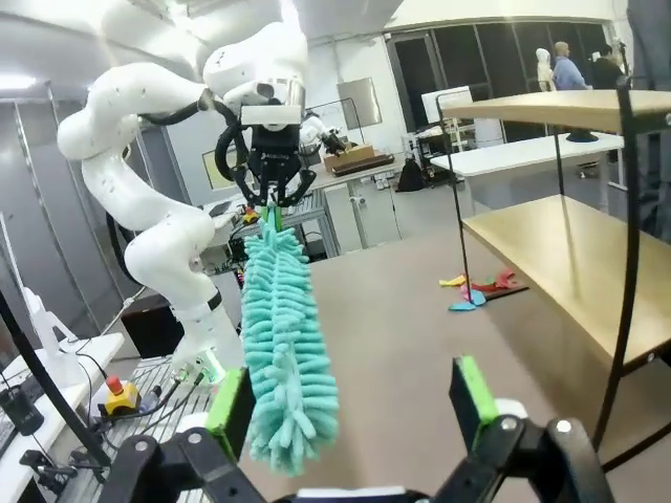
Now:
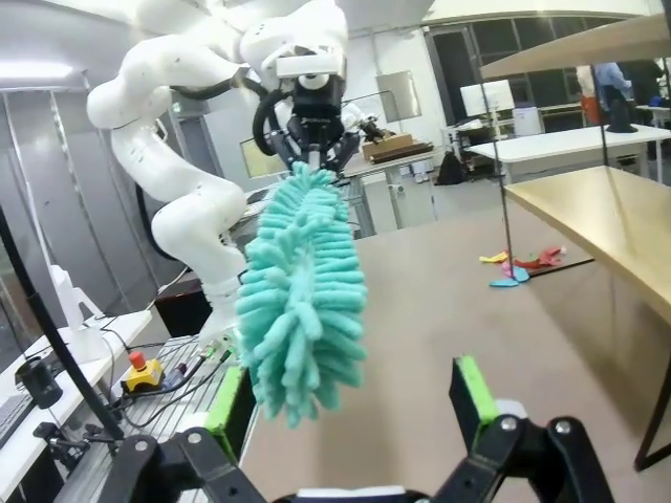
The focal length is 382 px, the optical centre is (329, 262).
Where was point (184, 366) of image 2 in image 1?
[158, 388]
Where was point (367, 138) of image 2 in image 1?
[328, 150]
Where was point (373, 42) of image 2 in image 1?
[335, 50]
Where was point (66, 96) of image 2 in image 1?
[29, 108]
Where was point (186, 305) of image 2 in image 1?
[154, 323]
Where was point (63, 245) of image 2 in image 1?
[27, 258]
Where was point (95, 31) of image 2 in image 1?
[60, 43]
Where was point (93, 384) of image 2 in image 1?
[74, 409]
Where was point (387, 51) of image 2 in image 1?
[348, 59]
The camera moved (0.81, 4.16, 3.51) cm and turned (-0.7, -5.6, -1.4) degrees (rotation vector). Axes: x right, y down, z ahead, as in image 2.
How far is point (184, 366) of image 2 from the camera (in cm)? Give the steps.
In image 1: (158, 388)
Lens distortion: too large to triangulate
Estimated depth ≈ 92.8 cm
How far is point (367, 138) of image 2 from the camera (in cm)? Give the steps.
In image 1: (328, 150)
Lens distortion: small
Corrected for the turn = (328, 150) rotated by (0.7, 5.6, 1.4) degrees = (368, 145)
Parallax in y = 145 - 138 = 7 px, too small to triangulate
Estimated depth ≈ 243.0 cm
